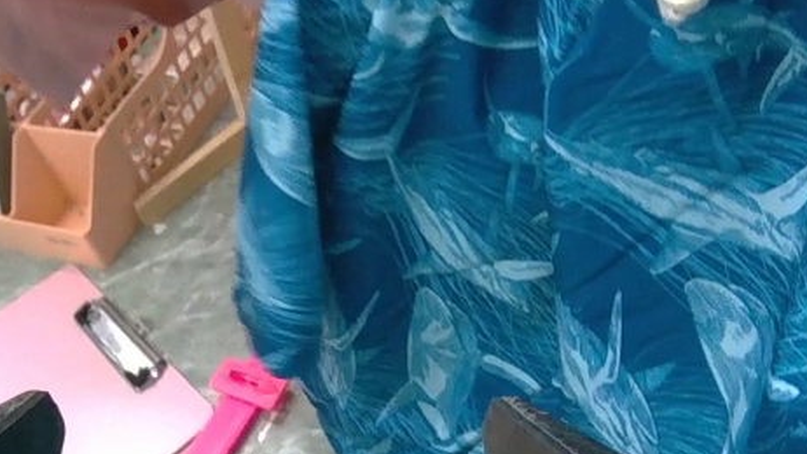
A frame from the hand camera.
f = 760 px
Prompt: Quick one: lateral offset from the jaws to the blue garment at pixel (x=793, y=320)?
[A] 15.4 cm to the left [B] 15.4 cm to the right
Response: B

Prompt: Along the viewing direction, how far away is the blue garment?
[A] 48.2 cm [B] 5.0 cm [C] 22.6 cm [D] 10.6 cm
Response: C

